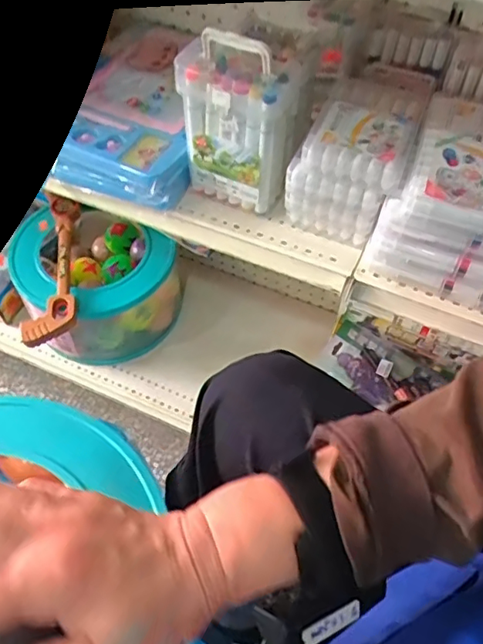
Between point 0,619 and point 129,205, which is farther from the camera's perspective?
point 129,205

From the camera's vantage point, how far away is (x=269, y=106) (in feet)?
1.908

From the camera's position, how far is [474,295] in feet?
1.960

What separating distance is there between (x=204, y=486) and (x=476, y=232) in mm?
355

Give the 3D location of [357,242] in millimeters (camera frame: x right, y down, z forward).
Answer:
(134, -92, 655)

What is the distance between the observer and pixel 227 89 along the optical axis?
585mm

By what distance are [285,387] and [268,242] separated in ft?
0.776

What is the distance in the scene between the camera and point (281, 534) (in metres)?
0.267

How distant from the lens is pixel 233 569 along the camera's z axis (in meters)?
0.259

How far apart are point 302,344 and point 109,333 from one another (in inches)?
16.03

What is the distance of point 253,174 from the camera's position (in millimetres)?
653

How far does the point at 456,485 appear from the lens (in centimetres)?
27.5

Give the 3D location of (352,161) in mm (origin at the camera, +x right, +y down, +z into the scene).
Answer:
(115, -165, 584)

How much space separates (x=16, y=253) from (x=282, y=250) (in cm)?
61.3

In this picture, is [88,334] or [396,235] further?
[88,334]

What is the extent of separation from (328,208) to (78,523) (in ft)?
1.540

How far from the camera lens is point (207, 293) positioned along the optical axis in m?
1.254

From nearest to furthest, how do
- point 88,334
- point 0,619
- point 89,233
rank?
1. point 0,619
2. point 88,334
3. point 89,233

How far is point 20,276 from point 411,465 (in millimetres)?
912

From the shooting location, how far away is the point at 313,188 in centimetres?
61.8

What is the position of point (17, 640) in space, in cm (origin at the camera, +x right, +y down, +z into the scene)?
(-9.0, 12.8, 22.6)

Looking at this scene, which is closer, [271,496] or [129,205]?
[271,496]

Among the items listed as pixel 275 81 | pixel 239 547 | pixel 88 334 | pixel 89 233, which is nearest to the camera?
pixel 239 547
